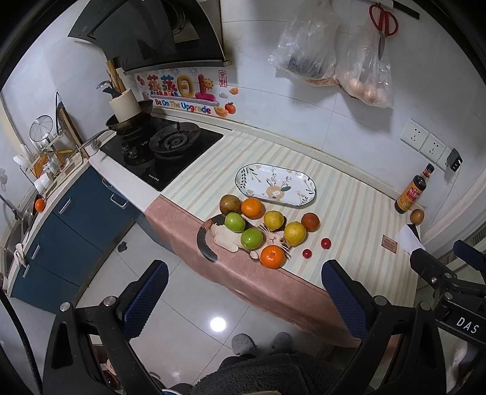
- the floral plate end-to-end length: 279 mm.
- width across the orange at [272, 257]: 64 mm.
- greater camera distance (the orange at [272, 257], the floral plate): The floral plate.
